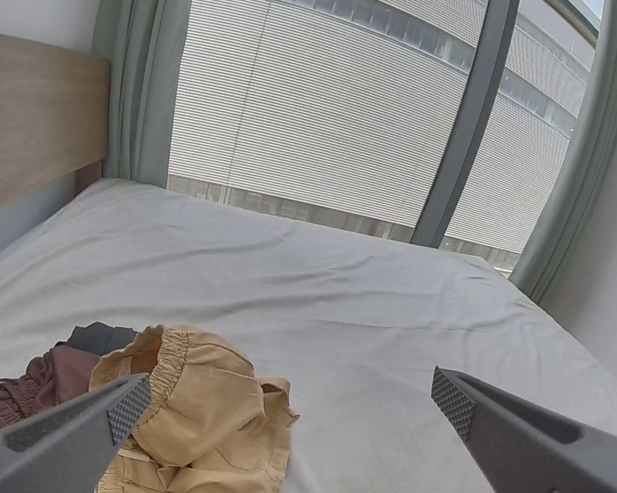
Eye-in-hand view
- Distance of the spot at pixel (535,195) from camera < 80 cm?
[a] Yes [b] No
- b
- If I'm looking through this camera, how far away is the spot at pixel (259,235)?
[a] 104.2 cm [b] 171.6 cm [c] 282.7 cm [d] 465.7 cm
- a
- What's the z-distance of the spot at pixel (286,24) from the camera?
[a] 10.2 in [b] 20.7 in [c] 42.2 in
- c
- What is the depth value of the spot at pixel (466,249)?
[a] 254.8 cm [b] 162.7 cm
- b
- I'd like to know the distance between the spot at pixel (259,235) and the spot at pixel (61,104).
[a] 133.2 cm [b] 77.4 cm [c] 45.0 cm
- b
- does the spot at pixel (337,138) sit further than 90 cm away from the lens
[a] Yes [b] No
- a
